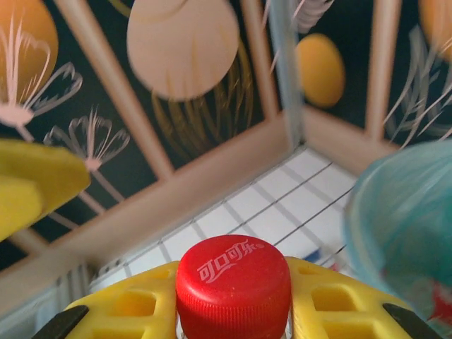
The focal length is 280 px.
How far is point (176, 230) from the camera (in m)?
0.744
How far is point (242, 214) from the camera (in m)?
0.724
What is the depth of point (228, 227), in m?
0.707
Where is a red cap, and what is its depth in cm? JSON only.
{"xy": [233, 278], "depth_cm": 6.9}
